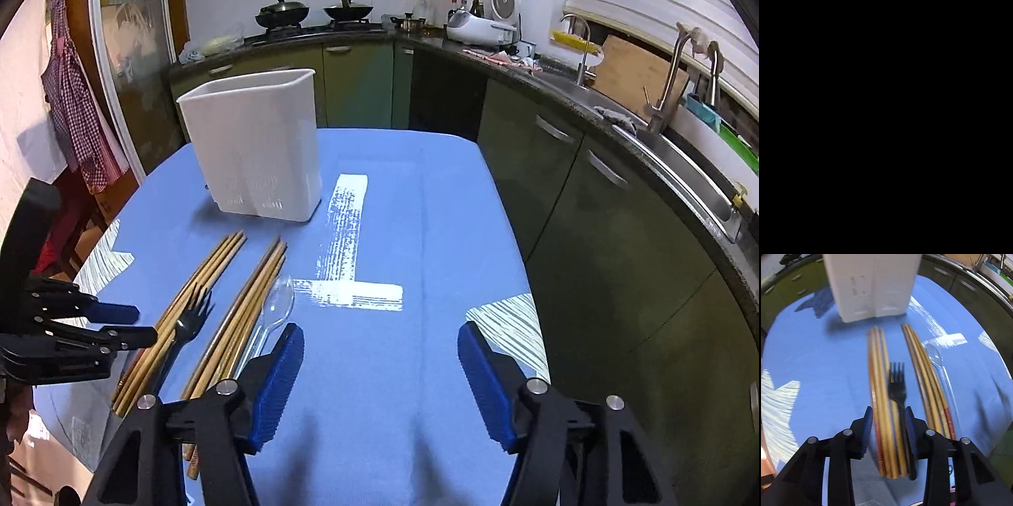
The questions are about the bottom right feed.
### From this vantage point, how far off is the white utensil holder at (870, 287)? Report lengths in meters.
0.144 meters

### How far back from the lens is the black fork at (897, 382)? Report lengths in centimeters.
16.9 centimeters

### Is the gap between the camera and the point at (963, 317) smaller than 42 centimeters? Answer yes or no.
yes

